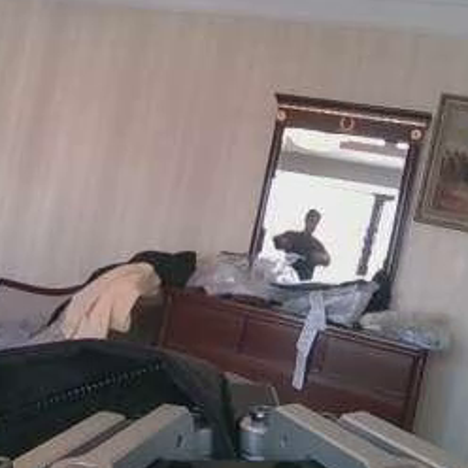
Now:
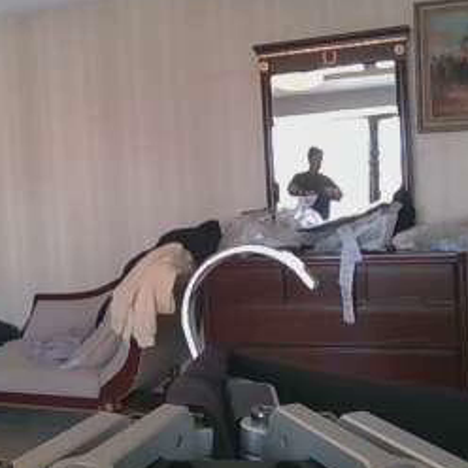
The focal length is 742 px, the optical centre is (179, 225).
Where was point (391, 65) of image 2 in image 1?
[406, 147]
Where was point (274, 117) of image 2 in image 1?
[279, 169]
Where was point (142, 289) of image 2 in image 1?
[101, 300]
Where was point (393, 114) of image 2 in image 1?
[396, 196]
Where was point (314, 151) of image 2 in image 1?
[313, 213]
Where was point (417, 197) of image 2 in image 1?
[396, 283]
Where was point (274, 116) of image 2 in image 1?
[280, 167]
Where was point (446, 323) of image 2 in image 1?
[391, 414]
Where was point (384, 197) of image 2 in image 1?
[366, 275]
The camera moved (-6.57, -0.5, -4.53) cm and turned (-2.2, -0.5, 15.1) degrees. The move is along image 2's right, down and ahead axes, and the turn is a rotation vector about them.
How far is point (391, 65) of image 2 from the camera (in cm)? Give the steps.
In image 1: (406, 147)
Lens distortion: small
With the camera's turn undone = (406, 147) rotated by (2.2, 0.5, -15.1) degrees = (382, 60)
Disparity in x = 382 - 391 = -9 px, too small to triangulate
Depth ~ 351.5 cm
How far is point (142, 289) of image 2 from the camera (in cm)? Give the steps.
In image 1: (101, 300)
Lens distortion: small
With the camera's turn undone = (101, 300) rotated by (2.2, 0.5, -15.1) degrees = (126, 288)
Disparity in x = 126 - 142 = -16 px
Pixels from centre = 126 - 179 = -53 px
Depth = (focal length * move right - pixels from centre * move ahead) / disparity = (742 * (-6.57) - (-53) * (-4.53)) / (-16) = (-4874.94 - 240.09) / (-16) = -5115.03 / (-16) = 319.7 cm
